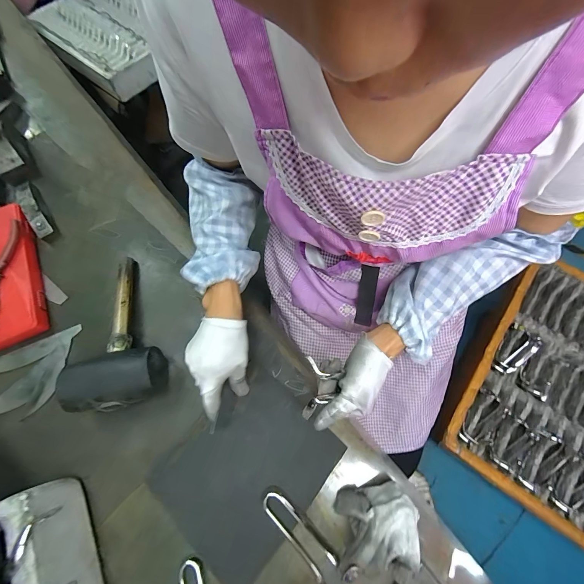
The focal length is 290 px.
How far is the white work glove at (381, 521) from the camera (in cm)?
32.8
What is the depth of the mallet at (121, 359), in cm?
41.5
